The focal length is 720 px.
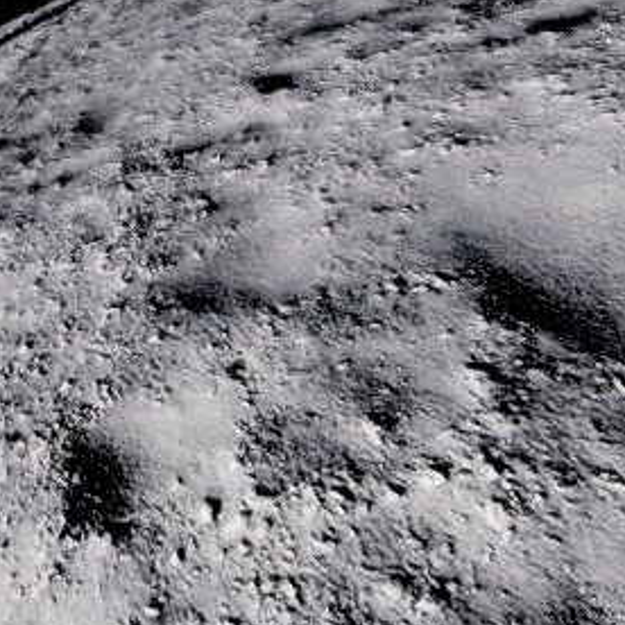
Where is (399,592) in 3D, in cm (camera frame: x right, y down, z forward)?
(24, 81, 227)

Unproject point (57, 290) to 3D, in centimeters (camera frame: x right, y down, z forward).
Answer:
(-165, -15, 452)

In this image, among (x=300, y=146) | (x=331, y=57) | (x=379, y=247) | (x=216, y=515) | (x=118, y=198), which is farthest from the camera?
(x=331, y=57)

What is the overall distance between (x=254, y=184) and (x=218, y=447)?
7.19ft

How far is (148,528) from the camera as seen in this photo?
277 centimetres

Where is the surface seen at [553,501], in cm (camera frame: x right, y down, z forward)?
(70, 55, 232)

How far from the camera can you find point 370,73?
5.44 metres

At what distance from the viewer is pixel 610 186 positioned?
334 centimetres

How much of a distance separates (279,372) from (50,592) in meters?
1.22

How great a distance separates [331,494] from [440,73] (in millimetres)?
3382

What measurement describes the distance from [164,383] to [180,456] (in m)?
0.49

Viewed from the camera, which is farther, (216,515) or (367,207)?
(367,207)

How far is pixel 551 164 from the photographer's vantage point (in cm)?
364

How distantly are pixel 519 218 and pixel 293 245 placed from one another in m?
1.16

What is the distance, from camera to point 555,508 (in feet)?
7.55

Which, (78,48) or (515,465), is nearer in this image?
(515,465)

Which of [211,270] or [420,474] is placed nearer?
[420,474]

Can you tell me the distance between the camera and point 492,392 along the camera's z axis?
2.70 meters

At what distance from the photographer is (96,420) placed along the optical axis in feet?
11.0

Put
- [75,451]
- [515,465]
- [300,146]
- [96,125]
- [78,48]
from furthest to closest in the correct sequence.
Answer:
[78,48], [96,125], [300,146], [75,451], [515,465]

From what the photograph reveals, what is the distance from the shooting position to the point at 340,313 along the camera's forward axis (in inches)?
130

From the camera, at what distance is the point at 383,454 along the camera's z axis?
8.72ft

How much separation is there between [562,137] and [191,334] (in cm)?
214
